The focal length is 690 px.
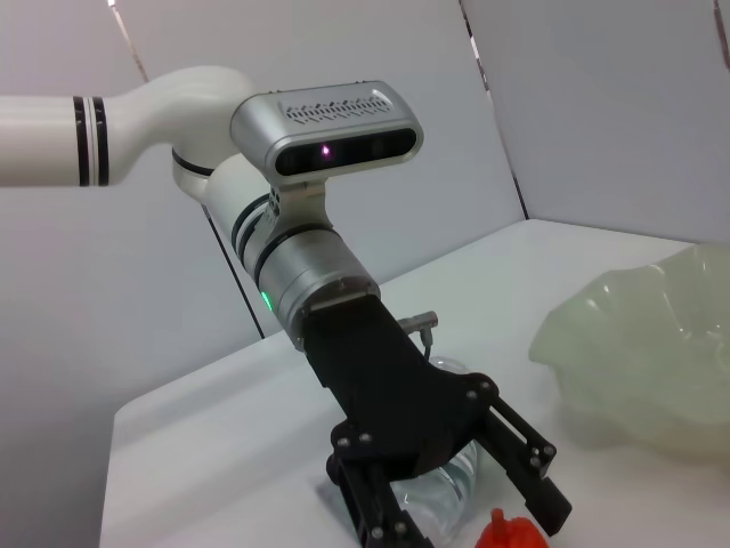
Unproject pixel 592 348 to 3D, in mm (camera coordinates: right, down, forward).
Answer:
(150, 50, 474)

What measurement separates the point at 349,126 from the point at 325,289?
0.310 ft

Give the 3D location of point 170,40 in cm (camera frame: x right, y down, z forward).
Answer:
(-22.8, -26.6, 78.7)

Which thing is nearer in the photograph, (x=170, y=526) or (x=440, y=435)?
(x=440, y=435)

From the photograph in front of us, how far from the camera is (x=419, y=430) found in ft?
1.053

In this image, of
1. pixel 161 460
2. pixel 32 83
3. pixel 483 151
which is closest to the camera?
pixel 161 460

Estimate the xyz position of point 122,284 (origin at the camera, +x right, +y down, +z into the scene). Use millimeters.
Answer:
(-297, 11, 824)

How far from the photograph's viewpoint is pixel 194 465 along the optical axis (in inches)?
24.26

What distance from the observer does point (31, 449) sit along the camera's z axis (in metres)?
0.832

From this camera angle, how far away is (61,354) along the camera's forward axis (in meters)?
0.820

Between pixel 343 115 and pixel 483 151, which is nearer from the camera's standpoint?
pixel 343 115

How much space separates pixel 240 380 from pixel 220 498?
0.775ft

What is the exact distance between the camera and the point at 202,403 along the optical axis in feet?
2.467

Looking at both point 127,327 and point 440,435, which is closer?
point 440,435

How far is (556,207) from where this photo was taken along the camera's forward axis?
89.1 cm

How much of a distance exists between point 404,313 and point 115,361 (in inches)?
14.00

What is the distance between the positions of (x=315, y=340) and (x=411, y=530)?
12.6cm

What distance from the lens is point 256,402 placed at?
27.51 inches

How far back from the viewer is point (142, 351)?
33.39 inches

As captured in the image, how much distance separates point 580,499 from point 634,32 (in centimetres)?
43.1

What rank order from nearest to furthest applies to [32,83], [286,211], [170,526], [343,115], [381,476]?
[381,476] → [343,115] → [286,211] → [170,526] → [32,83]

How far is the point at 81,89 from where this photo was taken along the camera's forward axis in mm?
766

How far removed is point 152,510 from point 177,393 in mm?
255
